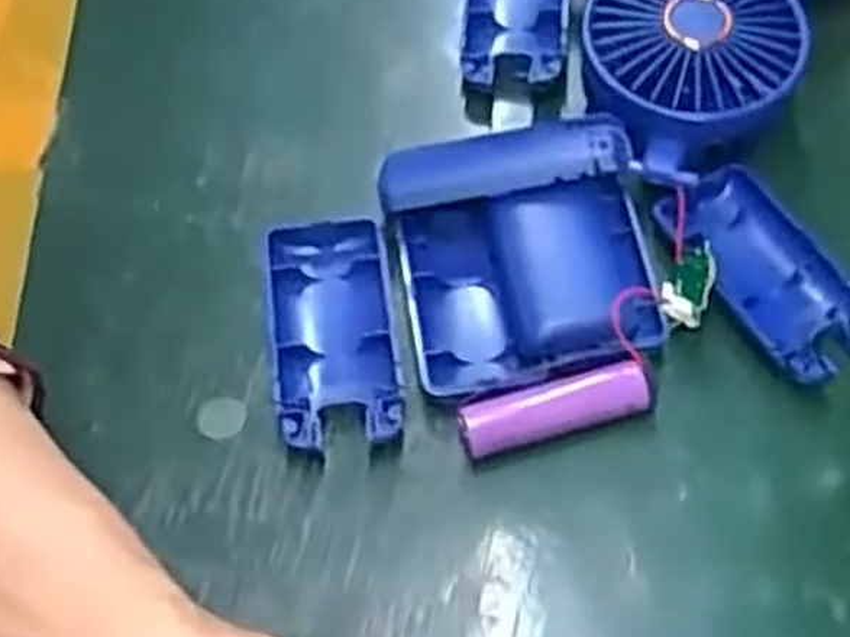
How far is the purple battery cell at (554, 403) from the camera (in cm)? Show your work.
Endpoints: (460, 439), (653, 383)
Physical size ≈ 7.0 cm
Size in pixels = √((653 − 460)² + (439 − 383)²) = 201 px
Focal length ≈ 1090 px
Depth = focal length × physical size ÷ size in pixels = 1090 × 7.0 ÷ 201 = 38.0 cm
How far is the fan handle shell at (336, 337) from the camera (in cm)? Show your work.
Endpoints: (291, 224), (320, 458)
Physical size ≈ 8.5 cm
Size in pixels = √((320 − 291)² + (458 − 224)²) = 236 px
Depth = focal length × physical size ÷ size in pixels = 1090 × 8.5 ÷ 236 = 39.3 cm
